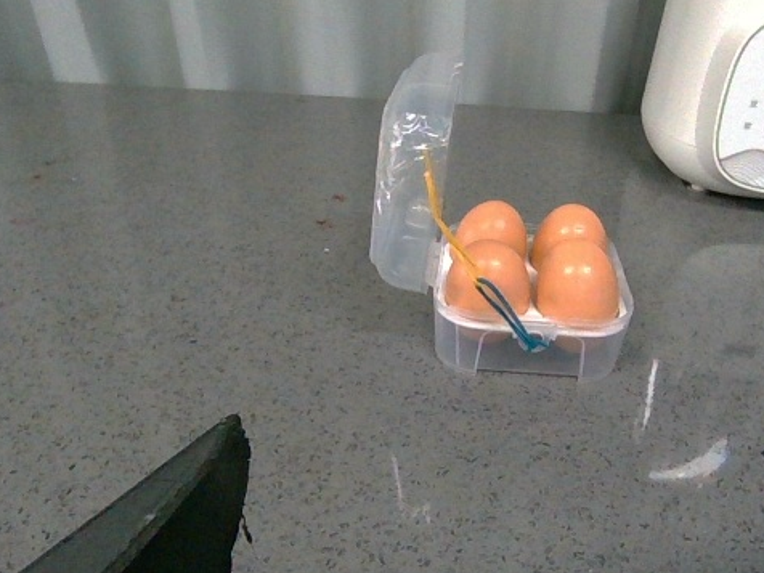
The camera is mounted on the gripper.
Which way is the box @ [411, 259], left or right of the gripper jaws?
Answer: left
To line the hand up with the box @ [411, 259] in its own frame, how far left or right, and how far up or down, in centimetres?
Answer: left: 2.7 / down: 6.4
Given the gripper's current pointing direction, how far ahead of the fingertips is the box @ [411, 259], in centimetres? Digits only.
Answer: 19.6
